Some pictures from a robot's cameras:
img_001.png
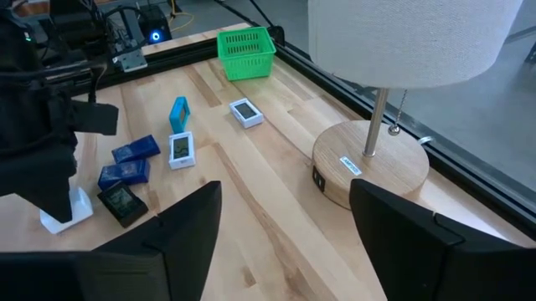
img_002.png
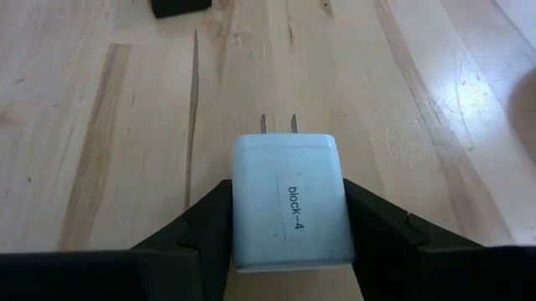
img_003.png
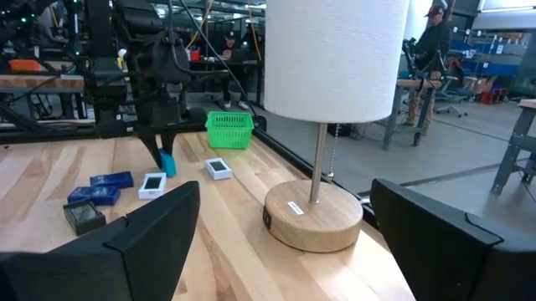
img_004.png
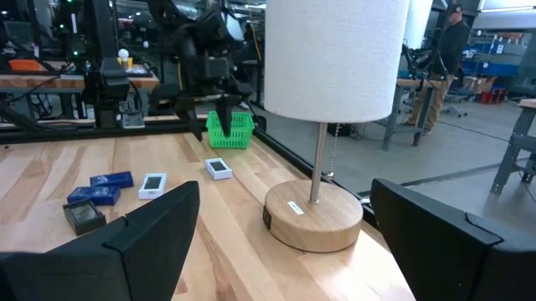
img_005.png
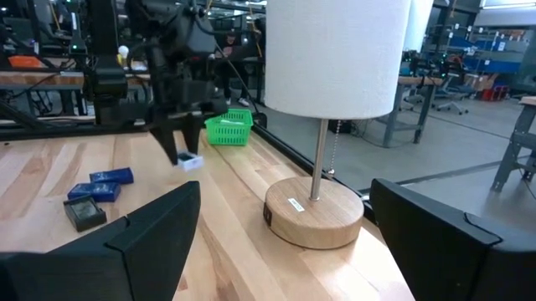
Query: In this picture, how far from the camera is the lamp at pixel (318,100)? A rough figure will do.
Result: 27 cm
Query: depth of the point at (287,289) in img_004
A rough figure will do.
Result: 29 cm
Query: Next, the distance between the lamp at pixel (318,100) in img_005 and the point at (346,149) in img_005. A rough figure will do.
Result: 299 cm
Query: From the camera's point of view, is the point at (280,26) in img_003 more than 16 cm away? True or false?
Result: true
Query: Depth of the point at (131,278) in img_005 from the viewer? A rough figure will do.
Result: 6 cm
